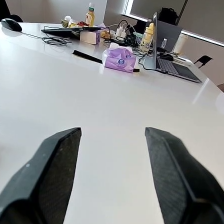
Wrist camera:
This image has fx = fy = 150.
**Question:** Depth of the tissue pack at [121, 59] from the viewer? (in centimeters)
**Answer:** Depth: 58.5 centimeters.

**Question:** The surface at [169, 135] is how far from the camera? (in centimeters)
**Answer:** Its depth is about 7.9 centimeters.

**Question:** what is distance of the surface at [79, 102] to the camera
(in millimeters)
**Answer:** Maybe 333 millimeters.

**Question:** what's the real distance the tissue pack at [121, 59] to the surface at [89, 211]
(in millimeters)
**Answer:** Straight line: 529 millimeters.

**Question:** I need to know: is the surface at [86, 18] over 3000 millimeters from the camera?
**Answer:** nope

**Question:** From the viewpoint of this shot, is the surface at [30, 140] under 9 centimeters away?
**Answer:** nope

